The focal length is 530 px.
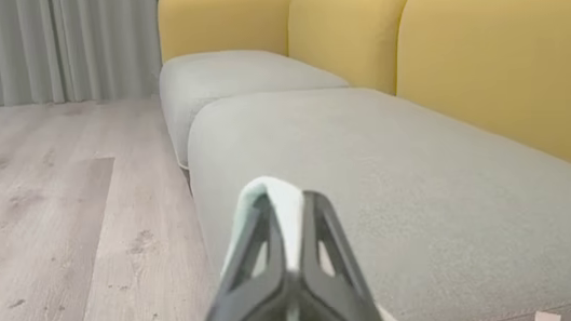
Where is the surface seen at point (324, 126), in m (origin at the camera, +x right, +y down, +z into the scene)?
(0.074, -0.064, 1.008)

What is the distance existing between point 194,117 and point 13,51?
93.57 inches

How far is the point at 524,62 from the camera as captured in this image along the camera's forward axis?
39.26 inches

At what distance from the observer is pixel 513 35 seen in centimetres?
102.4

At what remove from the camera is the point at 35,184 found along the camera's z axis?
6.098ft

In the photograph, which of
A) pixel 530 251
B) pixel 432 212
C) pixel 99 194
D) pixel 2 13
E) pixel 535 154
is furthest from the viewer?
pixel 2 13

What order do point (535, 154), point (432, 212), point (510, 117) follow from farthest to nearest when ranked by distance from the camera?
point (510, 117)
point (535, 154)
point (432, 212)

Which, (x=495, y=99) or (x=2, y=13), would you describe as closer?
(x=495, y=99)

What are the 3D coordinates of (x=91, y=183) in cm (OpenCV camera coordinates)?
(-68.6, 8.0, 186.0)

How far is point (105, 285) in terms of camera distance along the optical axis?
1192 millimetres

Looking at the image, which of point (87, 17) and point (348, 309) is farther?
point (87, 17)

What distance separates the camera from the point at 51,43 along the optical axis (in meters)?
3.257

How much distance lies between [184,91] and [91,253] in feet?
2.131

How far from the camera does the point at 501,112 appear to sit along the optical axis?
42.27 inches

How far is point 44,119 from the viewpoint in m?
2.846

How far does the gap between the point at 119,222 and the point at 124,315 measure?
48.4cm

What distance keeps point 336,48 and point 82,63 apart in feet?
6.681

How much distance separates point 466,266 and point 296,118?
622mm

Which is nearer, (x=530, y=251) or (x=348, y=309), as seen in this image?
(x=348, y=309)

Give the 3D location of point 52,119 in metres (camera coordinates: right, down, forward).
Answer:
(-1.258, -0.222, 2.841)

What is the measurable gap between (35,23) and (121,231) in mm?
2284

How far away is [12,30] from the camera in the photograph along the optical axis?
3.185 m

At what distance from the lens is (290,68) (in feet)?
6.114
